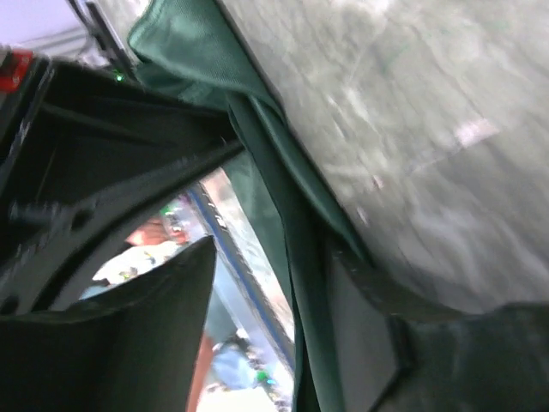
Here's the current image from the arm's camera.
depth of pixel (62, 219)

approx. 11.0 centimetres

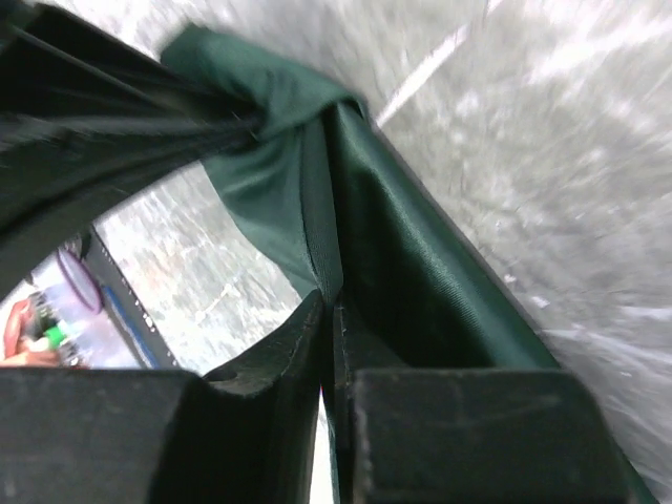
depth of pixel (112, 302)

approx. 46.5 centimetres

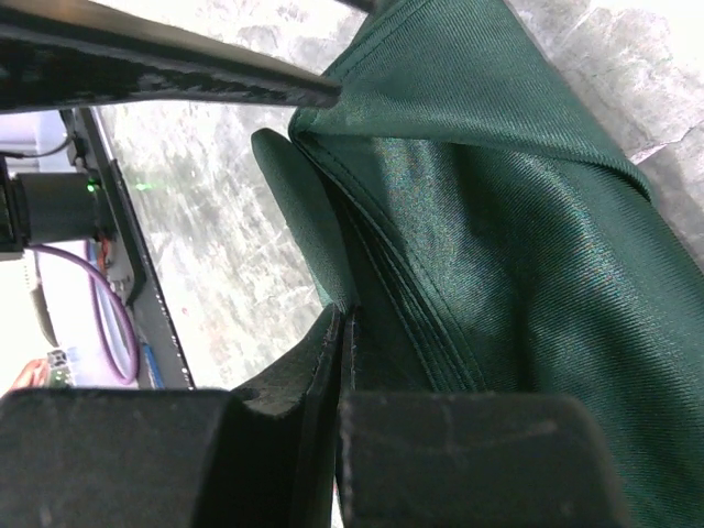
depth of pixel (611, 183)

approx. 9.7 centimetres

